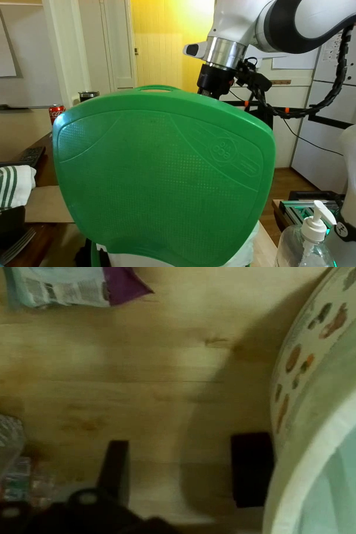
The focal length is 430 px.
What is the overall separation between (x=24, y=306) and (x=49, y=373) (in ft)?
0.262

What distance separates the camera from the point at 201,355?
0.463 meters

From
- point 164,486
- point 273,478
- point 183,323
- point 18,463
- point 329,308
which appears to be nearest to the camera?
point 273,478

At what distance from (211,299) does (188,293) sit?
0.023 metres

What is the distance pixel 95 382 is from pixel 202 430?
5.49 inches

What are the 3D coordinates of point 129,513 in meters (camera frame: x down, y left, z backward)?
(0.028, 0.012, -0.105)

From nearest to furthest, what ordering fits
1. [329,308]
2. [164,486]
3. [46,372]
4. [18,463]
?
[329,308] → [46,372] → [18,463] → [164,486]

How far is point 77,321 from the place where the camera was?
0.445 m

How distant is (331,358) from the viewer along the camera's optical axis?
27.3cm

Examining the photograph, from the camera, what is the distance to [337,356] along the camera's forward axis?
0.267m

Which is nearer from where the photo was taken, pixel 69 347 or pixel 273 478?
pixel 273 478

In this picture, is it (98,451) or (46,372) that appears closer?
(46,372)

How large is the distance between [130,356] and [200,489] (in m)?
0.212

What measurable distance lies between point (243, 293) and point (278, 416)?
0.129m

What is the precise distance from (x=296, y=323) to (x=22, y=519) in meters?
0.361

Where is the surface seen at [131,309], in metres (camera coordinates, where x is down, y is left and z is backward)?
(-0.092, 0.047, -0.437)

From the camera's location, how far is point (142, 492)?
577mm

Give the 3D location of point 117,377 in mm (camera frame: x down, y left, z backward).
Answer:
(-26, 68, -480)

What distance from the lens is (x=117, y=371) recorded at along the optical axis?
47.6 cm

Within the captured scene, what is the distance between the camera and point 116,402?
499 millimetres

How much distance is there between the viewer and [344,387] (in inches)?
9.68

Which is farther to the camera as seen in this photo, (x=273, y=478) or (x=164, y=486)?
(x=164, y=486)

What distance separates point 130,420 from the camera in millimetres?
513
